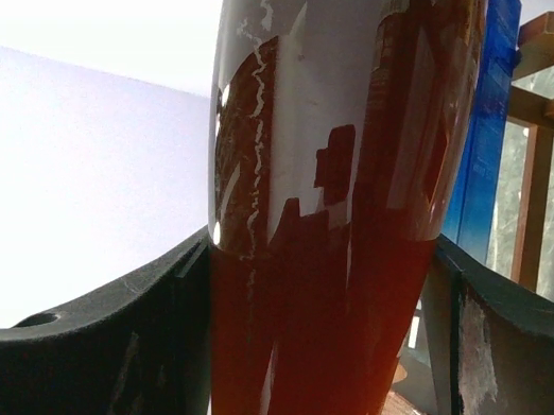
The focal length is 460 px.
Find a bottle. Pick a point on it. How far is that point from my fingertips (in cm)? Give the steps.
Where the fingertips would meet: pixel (327, 237), depth ≈ 14.9 cm
Bottle: pixel (348, 51), depth ≈ 10.1 cm
Forward = object depth - fingertip depth = 10.1 - 14.9 = -4.8 cm
Right of the fingertips ≈ 0.6 cm
Down from the fingertips ≈ -4.7 cm
Distance = √(forward² + right² + down²) = √((-4.8)² + 0.6² + (-4.7)²) = 6.7 cm
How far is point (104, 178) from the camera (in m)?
0.813
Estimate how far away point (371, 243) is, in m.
0.107
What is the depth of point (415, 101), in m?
0.105
